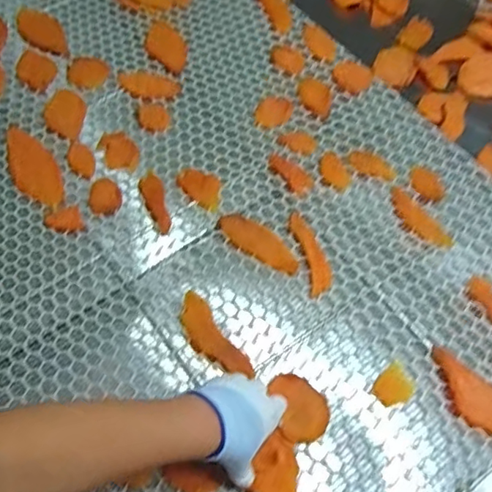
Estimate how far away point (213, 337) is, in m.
0.66
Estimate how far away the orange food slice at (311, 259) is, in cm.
70.4
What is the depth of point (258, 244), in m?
0.71
